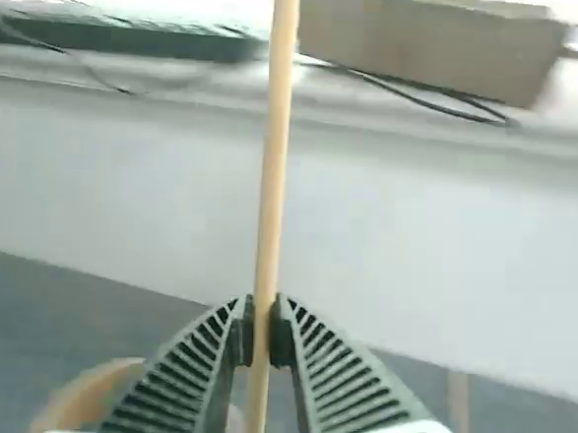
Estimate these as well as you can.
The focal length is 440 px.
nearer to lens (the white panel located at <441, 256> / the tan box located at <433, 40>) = the tan box
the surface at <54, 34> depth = 14.2 in
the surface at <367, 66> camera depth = 11.8 in
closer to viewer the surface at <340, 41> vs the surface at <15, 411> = the surface at <340, 41>
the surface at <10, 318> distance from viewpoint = 19.2 in
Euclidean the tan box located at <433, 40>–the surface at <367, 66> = 1.8 in
